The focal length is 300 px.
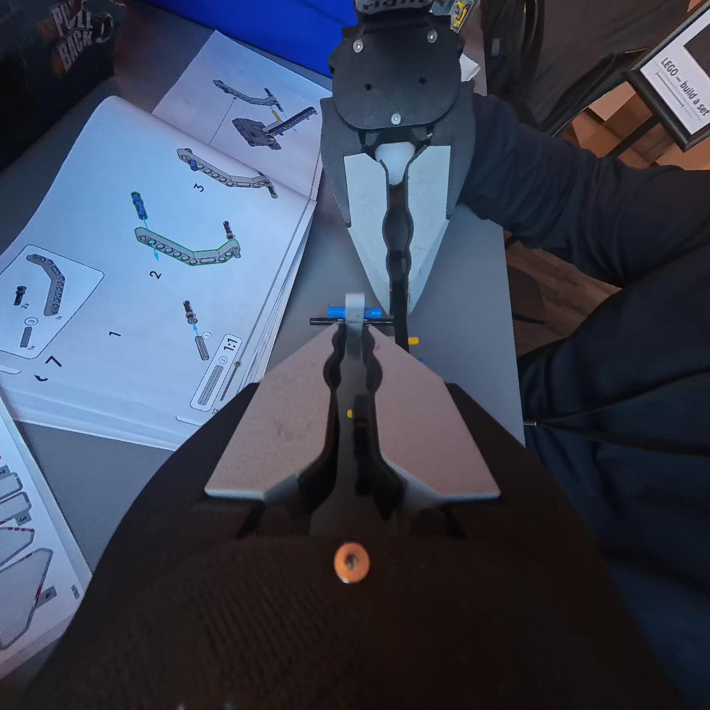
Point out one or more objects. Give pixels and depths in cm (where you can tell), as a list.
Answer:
- light grey bent beam (354, 313): 13.0 cm
- open instruction booklet (134, 249): 16.8 cm
- long black axle (326, 321)
- grey table (472, 307): 28.4 cm
- sticker sheet (19, 557): 11.1 cm

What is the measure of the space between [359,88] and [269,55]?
0.246 meters

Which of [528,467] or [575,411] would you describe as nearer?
[528,467]

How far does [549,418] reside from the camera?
0.959ft

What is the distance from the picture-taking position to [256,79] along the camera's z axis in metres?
0.287

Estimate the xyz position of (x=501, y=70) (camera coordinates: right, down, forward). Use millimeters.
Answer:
(393, -763, 798)

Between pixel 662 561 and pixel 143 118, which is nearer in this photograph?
pixel 143 118

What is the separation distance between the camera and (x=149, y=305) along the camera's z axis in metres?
0.164

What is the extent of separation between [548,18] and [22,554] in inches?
63.15

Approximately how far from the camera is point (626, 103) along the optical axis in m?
3.372

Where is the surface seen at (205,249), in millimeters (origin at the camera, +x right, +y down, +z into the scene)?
(-91, -64, 180)

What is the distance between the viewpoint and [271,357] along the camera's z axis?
0.183 metres

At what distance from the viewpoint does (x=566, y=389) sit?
303mm

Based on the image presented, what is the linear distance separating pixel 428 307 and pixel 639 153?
518.1 cm

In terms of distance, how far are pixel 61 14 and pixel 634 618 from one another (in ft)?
1.725

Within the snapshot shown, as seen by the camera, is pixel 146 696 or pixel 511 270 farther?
pixel 511 270

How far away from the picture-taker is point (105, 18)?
18.4 cm

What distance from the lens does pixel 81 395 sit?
13.8 centimetres
